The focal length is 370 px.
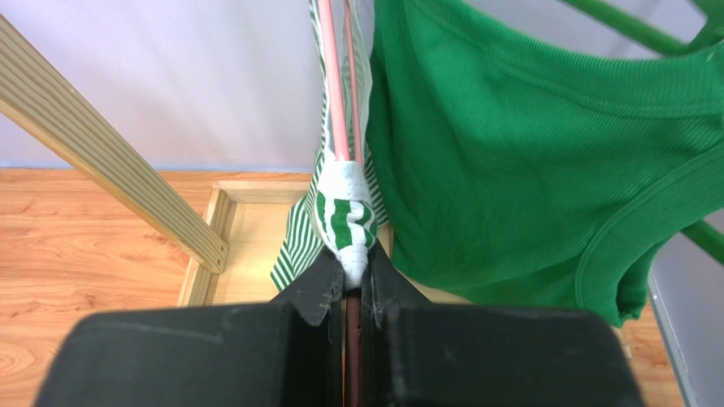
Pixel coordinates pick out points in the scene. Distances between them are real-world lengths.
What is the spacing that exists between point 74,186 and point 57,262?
150 millimetres

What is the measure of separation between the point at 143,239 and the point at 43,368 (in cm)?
21.4

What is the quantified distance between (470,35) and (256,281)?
0.455m

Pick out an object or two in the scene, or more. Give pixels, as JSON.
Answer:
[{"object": "pink hanger rod", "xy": [332, 93]}, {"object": "bunched striped strap", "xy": [346, 212]}]

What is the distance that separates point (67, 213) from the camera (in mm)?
635

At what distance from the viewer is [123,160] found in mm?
337

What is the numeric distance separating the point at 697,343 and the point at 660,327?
4.0 centimetres

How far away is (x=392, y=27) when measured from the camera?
26.0 centimetres

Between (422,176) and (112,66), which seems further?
(112,66)

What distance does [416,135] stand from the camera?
0.326 meters

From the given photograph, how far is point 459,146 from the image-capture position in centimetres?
30.1

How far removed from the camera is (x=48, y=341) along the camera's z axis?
52.7 cm

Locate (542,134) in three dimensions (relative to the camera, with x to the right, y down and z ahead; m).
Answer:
(0.103, -0.038, 0.202)

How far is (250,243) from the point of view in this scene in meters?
0.579

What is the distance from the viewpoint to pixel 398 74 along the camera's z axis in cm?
28.5

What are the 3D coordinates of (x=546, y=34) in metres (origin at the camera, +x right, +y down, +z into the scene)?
(0.209, -0.186, 0.400)

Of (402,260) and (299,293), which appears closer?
(299,293)

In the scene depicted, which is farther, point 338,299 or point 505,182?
point 505,182
